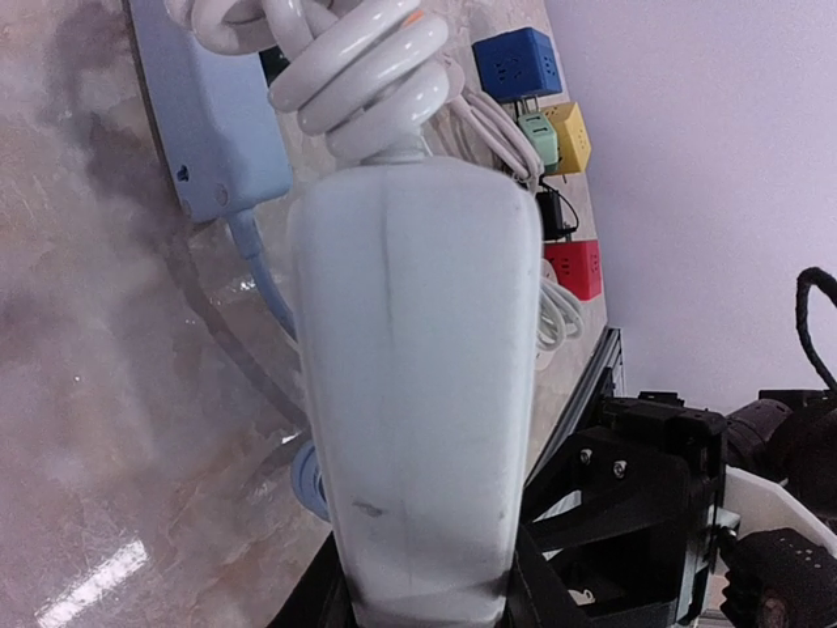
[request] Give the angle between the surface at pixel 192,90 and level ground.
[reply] approximately 86°
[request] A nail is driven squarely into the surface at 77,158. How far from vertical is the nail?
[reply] approximately 0°
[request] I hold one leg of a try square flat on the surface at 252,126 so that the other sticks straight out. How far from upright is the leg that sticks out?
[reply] approximately 9°
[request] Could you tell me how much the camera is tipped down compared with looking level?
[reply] approximately 36°
